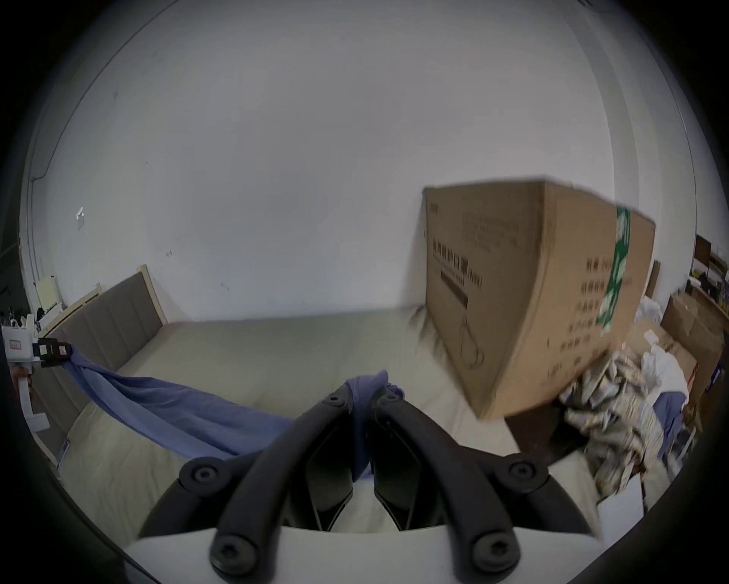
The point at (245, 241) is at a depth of 80 cm.
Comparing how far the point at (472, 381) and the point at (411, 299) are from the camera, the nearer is the point at (472, 381).
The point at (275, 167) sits 69 cm from the camera.
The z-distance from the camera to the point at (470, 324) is 44 cm.
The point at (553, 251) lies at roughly 23 cm from the camera.
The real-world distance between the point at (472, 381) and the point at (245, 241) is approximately 93 cm.
